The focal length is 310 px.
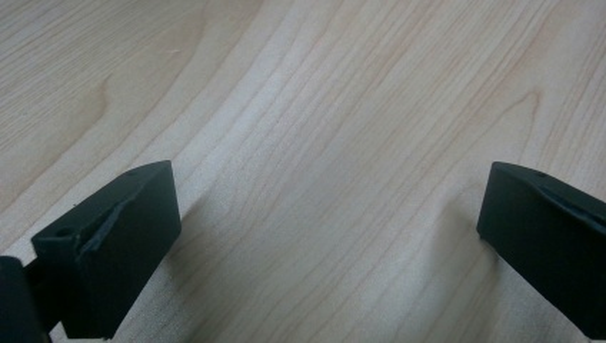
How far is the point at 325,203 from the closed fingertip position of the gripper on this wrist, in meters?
0.015

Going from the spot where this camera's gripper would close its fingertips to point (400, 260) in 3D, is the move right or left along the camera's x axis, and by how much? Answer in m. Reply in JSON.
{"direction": "right", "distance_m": 0.026}

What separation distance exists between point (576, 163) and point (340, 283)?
110 mm

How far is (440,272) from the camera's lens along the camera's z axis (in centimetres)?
11.3

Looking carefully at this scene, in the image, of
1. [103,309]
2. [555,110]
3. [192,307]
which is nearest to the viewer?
[103,309]

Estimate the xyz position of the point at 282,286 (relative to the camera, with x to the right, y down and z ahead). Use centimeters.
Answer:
(-0.8, 4.2, 11.2)

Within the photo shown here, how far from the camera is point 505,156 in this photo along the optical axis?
0.423ft

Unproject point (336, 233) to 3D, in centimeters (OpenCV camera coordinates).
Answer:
(1.3, 2.4, 11.9)

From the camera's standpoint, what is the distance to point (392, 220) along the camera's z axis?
0.394 ft

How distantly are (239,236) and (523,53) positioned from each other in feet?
0.515

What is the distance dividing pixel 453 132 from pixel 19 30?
8.36 inches

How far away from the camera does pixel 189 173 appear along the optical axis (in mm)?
127

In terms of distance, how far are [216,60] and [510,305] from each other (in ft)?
0.513

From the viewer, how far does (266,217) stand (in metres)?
0.121

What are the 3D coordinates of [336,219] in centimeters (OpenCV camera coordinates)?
(1.3, 1.8, 12.1)

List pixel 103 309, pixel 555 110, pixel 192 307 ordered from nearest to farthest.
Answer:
1. pixel 103 309
2. pixel 192 307
3. pixel 555 110

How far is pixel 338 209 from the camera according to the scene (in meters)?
0.122

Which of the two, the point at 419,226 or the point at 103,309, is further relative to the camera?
the point at 419,226

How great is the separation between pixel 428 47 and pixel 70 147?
0.551 feet

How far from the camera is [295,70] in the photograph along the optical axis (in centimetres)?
14.5

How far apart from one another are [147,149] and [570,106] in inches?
7.32

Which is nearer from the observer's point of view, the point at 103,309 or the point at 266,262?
the point at 103,309

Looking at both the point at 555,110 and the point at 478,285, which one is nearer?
the point at 478,285

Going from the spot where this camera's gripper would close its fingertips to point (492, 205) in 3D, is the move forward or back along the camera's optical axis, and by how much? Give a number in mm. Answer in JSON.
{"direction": "back", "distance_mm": 23}

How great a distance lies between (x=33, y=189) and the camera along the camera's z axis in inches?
4.88

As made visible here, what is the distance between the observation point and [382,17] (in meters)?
0.156

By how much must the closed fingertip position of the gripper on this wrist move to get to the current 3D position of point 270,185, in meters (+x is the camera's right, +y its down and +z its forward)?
(-0.023, 0.003, 0.014)
